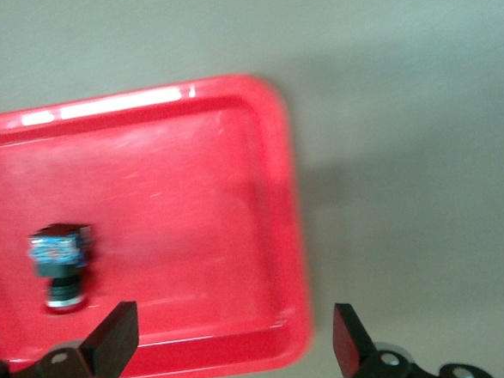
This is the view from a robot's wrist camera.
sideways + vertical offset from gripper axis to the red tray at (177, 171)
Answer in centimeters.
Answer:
left 5.7 centimeters, up 7.3 centimeters
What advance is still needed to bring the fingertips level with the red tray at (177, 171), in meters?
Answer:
0.124 meters
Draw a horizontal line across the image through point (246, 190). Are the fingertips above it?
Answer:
no
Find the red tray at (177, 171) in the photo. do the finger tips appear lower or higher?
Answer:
lower
